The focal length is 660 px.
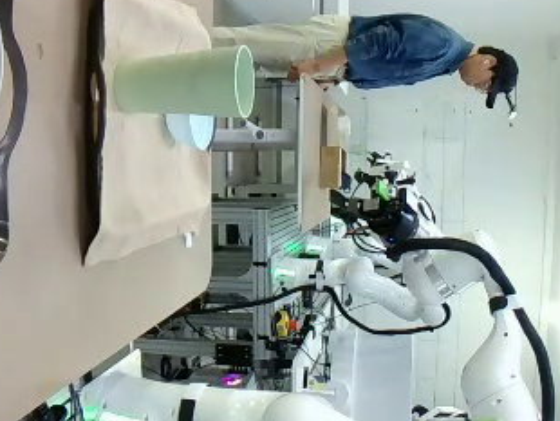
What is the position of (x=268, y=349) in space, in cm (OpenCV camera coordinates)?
(-5.0, 54.0, 251.8)

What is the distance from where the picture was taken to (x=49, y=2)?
0.629 m

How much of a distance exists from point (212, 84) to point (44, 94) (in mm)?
193

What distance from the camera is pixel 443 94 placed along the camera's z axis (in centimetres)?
483.7

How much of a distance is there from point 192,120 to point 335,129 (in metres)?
2.271

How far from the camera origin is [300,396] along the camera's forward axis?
1012 millimetres

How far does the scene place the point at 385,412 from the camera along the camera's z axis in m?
2.442

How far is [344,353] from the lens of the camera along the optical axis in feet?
8.771

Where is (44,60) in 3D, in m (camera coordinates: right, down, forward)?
(-0.241, -0.153, 0.629)

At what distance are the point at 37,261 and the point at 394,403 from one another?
2.060 metres

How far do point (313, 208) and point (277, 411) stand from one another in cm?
163.8

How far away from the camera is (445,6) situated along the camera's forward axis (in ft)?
13.224

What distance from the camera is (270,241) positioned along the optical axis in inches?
99.16

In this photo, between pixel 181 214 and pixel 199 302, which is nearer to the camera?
pixel 181 214

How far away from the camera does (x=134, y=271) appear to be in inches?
34.14

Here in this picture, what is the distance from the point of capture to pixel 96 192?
0.752 metres

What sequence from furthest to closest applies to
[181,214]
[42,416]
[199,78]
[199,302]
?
[199,302], [181,214], [42,416], [199,78]

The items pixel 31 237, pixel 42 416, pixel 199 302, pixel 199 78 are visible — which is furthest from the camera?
pixel 199 302

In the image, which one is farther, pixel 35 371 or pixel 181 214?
pixel 181 214

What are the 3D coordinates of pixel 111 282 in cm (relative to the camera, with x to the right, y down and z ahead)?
(-21.2, 8.8, 79.8)

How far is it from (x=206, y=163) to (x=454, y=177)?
403.3 centimetres

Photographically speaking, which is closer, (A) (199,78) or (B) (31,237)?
(B) (31,237)

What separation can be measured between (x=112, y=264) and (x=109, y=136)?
0.536 feet
